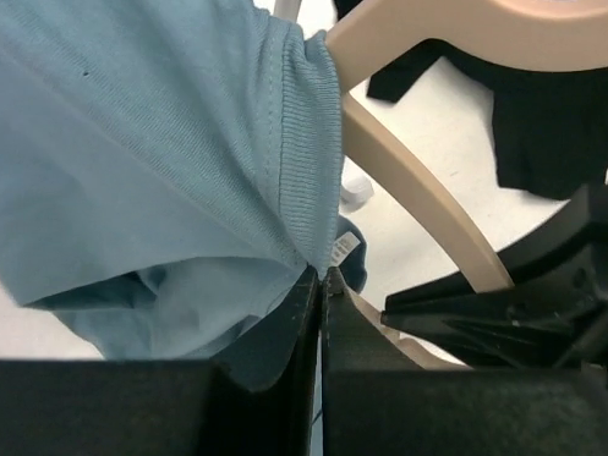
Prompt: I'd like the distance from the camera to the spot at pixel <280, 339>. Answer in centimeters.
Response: 8.9

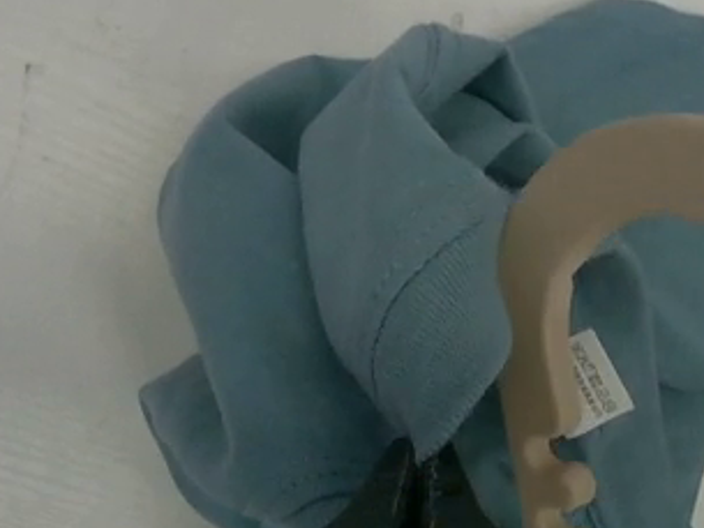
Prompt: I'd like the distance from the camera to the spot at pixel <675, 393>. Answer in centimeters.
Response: 30.9

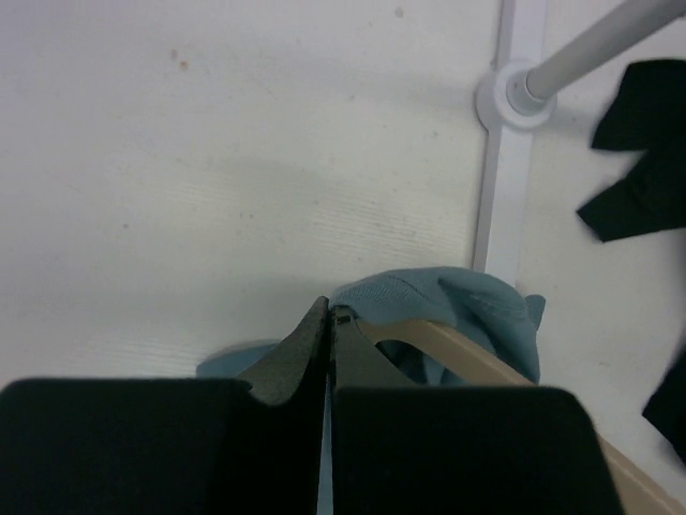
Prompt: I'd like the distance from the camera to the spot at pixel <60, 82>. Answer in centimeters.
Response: 31.3

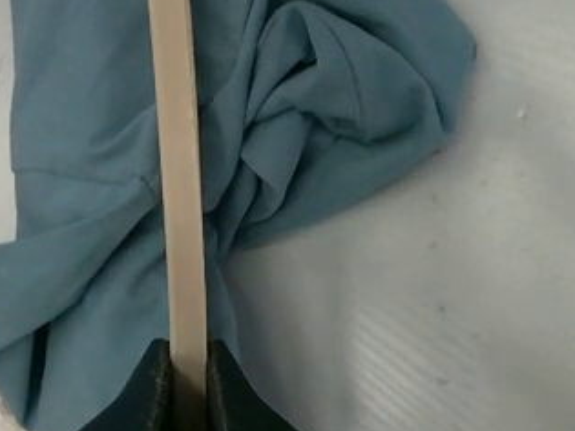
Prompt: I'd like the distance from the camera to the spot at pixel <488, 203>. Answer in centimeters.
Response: 23.8

